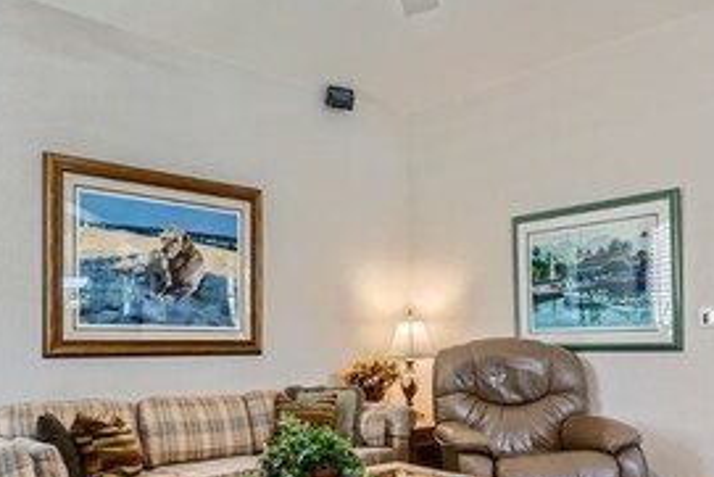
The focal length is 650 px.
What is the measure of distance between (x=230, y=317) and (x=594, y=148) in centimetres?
252

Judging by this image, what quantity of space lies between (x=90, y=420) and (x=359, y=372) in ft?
6.24

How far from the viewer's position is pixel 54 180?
144 inches

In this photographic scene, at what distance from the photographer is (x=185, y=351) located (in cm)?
400

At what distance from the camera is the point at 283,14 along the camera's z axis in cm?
379

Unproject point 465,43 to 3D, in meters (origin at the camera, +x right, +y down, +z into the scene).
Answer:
(0.68, -1.14, 4.14)

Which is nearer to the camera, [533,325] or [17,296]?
[17,296]

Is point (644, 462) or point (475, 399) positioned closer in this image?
point (644, 462)

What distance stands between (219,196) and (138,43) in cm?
95

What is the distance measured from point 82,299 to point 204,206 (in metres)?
0.92

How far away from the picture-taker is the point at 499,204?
4.63 metres

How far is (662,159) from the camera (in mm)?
3740

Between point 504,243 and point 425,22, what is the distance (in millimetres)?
1562

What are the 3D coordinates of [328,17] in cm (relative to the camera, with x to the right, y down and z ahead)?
(-13, -116, 382)

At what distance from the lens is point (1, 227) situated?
350cm

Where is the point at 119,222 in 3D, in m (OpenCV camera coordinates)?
(-1.33, -0.05, 3.87)

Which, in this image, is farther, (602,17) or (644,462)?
(602,17)

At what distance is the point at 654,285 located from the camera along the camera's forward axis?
3.68 m

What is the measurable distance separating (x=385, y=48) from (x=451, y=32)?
1.47 ft

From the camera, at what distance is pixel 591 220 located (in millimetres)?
4037

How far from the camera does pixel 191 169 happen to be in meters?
4.20
